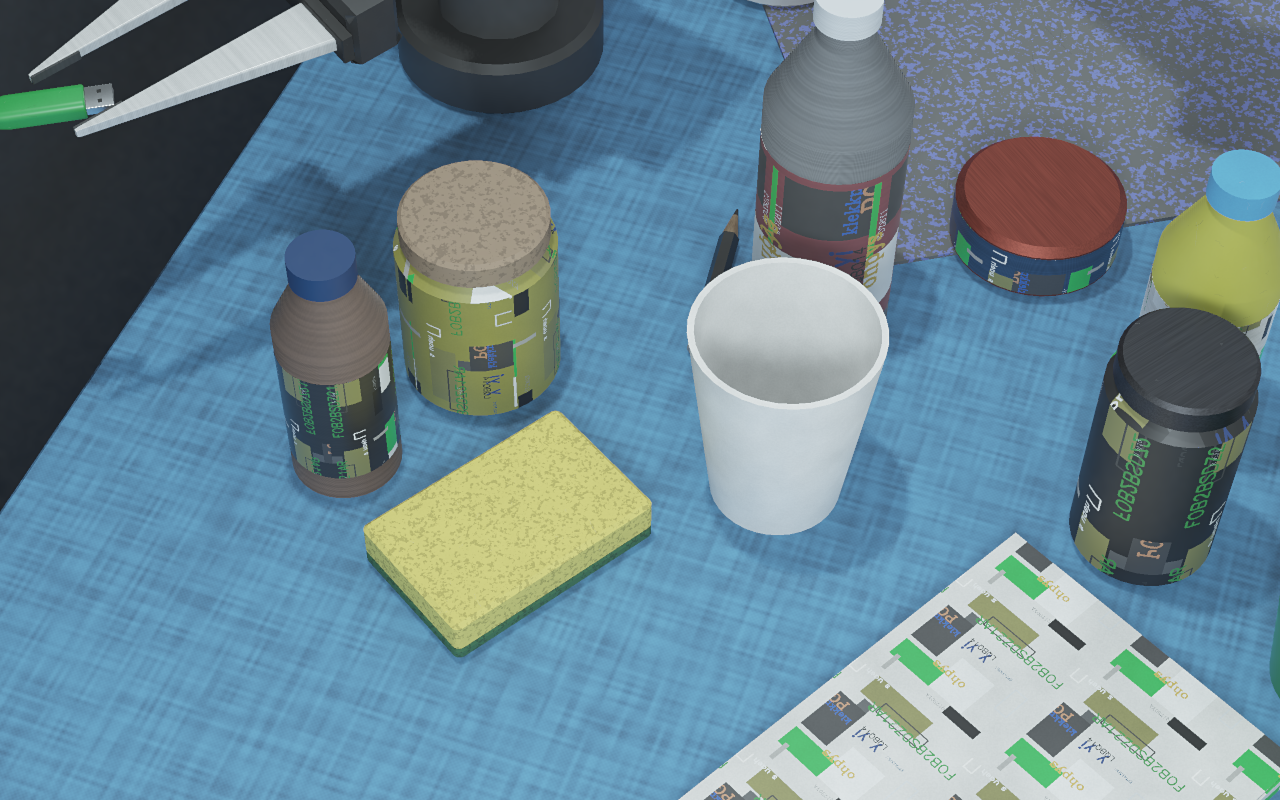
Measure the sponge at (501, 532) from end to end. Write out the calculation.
Real size ≈ 11.3 cm
Opposite edges: (402, 598), (611, 462)
Size in the image = √((611 - 402)² + (598 - 462)²) = 249 px
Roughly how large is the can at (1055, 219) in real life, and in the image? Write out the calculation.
Real size ≈ 8.3 cm
Opposite edges: (953, 199), (1121, 233)
Size in the image = √((1121 - 953)² + (233 - 199)²) = 171 px
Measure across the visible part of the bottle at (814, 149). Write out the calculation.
Real size ≈ 6.7 cm
Opposite edges: (760, 142), (907, 161)
Size in the image = √((907 - 760)² + (161 - 142)²) = 148 px
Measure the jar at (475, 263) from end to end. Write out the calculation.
Real size ≈ 12.0 cm
Opposite edges: (472, 161), (480, 414)
Size in the image = √((480 - 472)² + (414 - 161)²) = 253 px
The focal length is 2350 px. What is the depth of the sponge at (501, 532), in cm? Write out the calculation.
Distance from the camera = focal length × real size / size in the image = 2350 × 11.3 / 249 = 106.6 cm
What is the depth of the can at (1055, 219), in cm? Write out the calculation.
Distance from the camera = focal length × real size / size in the image = 2350 × 8.3 / 171 = 114.1 cm
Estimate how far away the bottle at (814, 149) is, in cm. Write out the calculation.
Distance from the camera = focal length × real size / size in the image = 2350 × 6.7 / 148 = 106.4 cm
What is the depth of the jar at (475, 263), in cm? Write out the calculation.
Distance from the camera = focal length × real size / size in the image = 2350 × 12.0 / 253 = 111.5 cm
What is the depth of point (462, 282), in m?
1.044
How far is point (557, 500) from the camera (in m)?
1.056
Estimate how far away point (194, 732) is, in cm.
100.5
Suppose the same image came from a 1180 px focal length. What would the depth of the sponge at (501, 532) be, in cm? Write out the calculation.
Distance from the camera = focal length × real size / size in the image = 1180 × 11.3 / 249 = 53.6 cm
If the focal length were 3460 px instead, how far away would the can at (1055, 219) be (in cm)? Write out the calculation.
Distance from the camera = focal length × real size / size in the image = 3460 × 8.3 / 171 = 167.9 cm
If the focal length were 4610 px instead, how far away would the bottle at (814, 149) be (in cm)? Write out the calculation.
Distance from the camera = focal length × real size / size in the image = 4610 × 6.7 / 148 = 208.7 cm
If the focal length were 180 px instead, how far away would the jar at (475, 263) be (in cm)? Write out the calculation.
Distance from the camera = focal length × real size / size in the image = 180 × 12.0 / 253 = 8.5 cm
